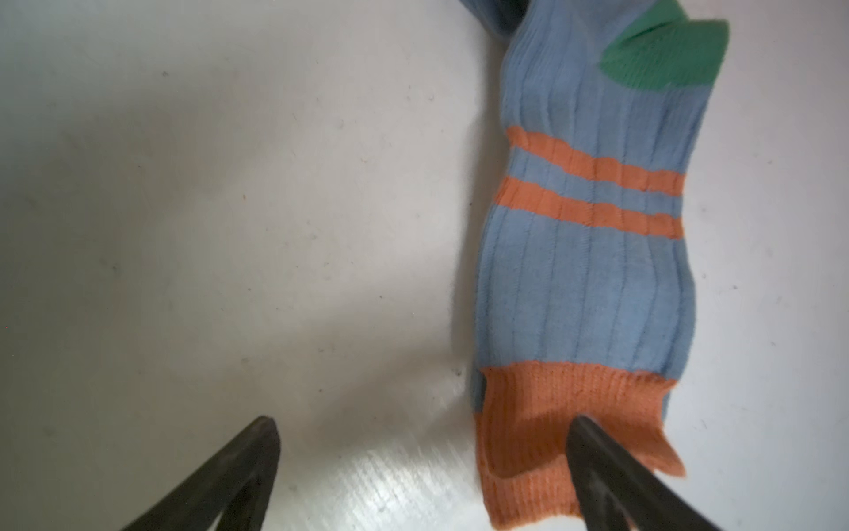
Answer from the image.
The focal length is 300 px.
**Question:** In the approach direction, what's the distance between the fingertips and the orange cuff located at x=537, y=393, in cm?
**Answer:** Roughly 2.1cm ahead of the tips.

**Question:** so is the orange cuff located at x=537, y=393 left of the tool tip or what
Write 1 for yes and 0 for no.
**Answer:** 0

